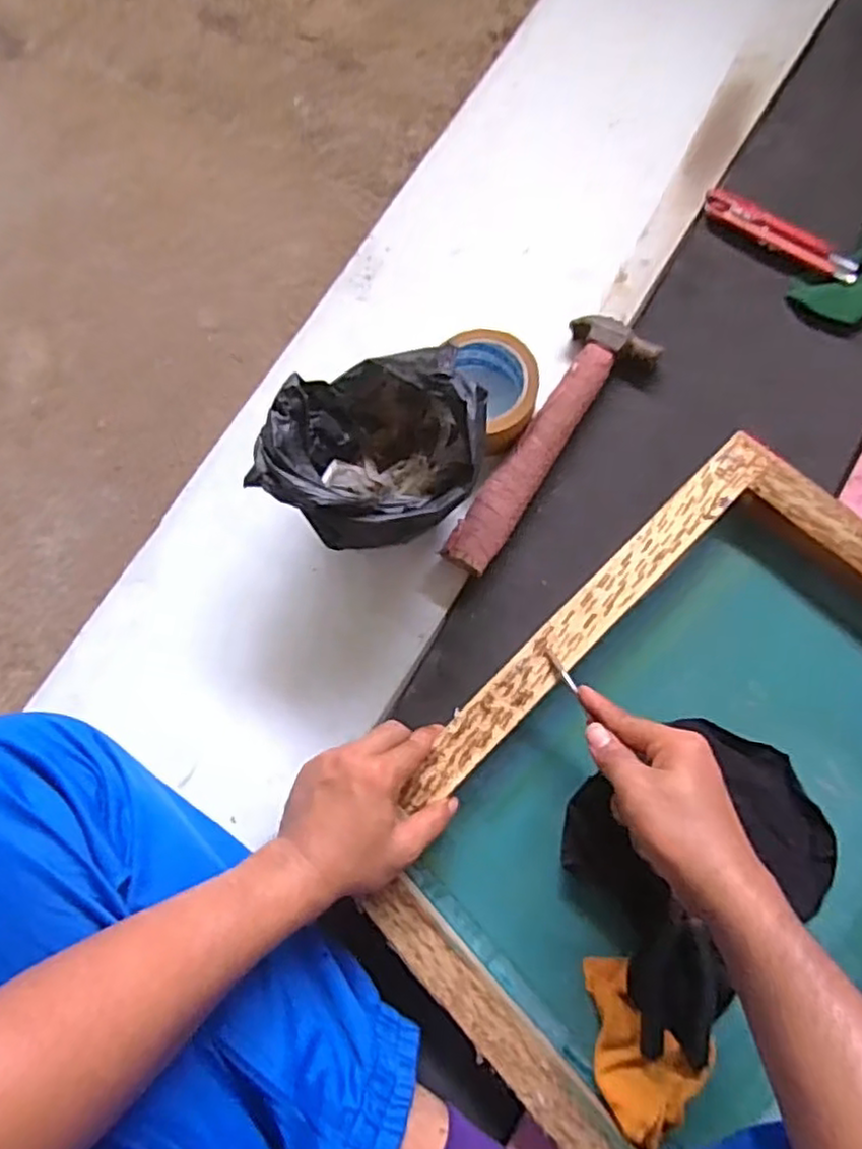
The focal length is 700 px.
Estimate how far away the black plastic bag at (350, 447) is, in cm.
56.9
